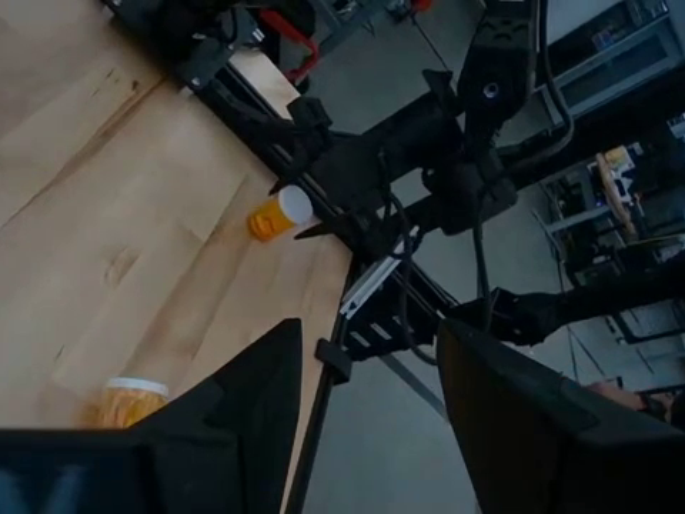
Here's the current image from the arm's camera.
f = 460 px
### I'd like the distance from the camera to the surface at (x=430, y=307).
76.9 cm.

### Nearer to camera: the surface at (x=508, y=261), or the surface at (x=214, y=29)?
The surface at (x=214, y=29).

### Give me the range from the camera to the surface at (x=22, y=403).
30.7 cm.

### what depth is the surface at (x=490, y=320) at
68.8 cm.

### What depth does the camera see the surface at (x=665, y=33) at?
507.1 cm.

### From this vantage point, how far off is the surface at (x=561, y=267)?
538.3 cm.

